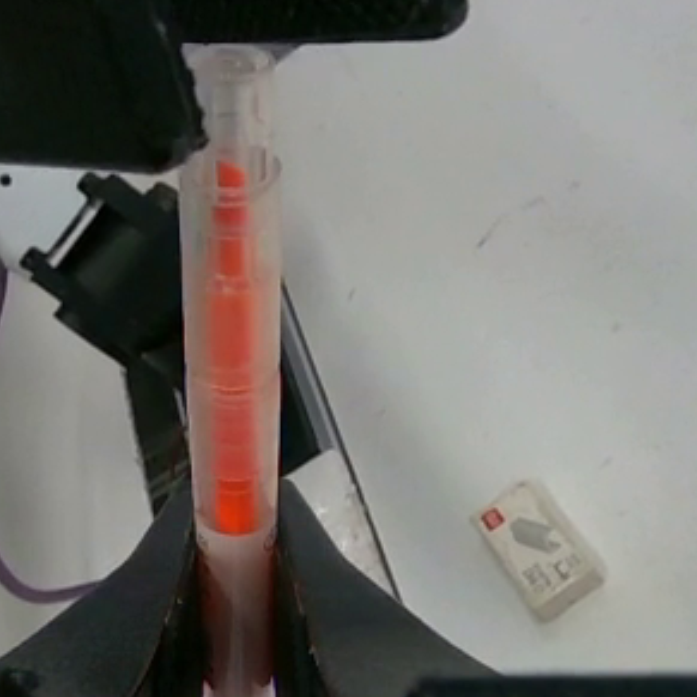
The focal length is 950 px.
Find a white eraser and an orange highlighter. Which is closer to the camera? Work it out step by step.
White eraser: pixel (547, 554), depth ≈ 39.3 cm
Orange highlighter: pixel (233, 247), depth ≈ 8.5 cm
Comparison: 8.5 < 39.3
Closer to the camera: orange highlighter
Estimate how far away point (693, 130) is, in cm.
46.7
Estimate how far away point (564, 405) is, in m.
0.438
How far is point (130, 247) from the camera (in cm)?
46.0
